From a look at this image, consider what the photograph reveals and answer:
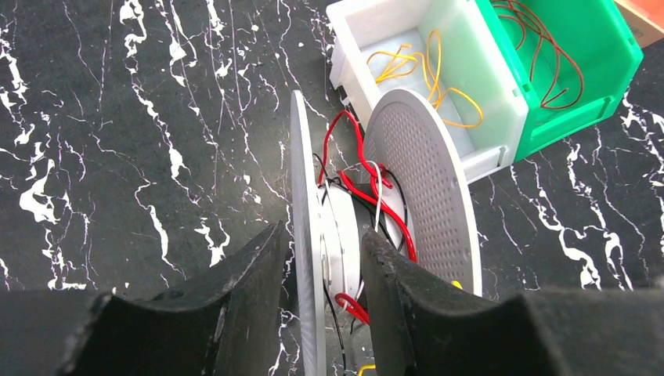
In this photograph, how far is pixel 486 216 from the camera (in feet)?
1.127

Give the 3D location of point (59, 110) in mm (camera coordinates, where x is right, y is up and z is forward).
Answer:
(-248, 76, 311)

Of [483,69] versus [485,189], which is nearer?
[483,69]

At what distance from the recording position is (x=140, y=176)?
31.3 centimetres

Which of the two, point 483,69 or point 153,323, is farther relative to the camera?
point 483,69

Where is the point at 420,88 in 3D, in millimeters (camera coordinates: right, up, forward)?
(97, 105, 346)

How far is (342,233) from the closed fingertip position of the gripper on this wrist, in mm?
38

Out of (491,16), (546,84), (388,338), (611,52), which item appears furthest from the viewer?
(546,84)

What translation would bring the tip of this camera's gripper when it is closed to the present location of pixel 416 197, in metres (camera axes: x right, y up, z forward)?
(0.052, 0.014, 0.035)

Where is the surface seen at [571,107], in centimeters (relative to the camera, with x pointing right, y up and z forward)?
(25.7, 8.8, 35.1)

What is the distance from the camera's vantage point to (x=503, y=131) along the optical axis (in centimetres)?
29.6

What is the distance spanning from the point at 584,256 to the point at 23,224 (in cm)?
54.4

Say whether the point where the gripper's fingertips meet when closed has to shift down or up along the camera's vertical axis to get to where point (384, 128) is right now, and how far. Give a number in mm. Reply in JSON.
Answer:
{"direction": "up", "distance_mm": 60}

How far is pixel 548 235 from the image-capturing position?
1.143ft

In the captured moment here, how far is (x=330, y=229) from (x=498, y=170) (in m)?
0.210

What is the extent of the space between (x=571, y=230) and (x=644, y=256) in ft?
0.288

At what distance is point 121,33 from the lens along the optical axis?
325mm

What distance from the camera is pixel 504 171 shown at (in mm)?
351

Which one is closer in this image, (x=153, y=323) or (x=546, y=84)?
(x=153, y=323)

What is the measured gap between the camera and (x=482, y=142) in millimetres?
329

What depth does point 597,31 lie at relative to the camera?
0.307 metres

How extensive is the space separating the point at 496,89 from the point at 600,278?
237 millimetres

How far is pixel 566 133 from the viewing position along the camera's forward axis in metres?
0.324

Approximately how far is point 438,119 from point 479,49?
6.74 inches

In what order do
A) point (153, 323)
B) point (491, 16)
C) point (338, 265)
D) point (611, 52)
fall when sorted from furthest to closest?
point (611, 52), point (491, 16), point (338, 265), point (153, 323)

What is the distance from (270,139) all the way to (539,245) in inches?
11.60

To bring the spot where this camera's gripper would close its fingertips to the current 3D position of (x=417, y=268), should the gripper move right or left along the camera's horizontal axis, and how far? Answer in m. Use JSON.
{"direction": "right", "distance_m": 0.028}
